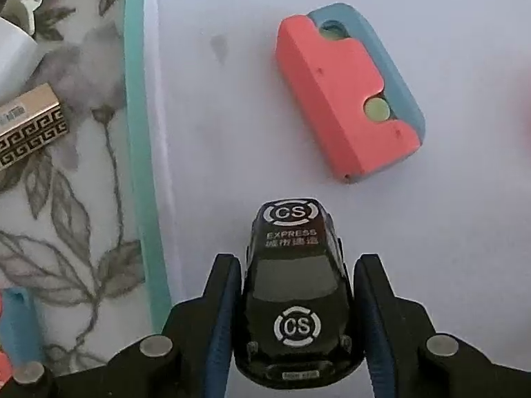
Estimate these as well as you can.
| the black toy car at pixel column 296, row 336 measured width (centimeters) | 2.8 |
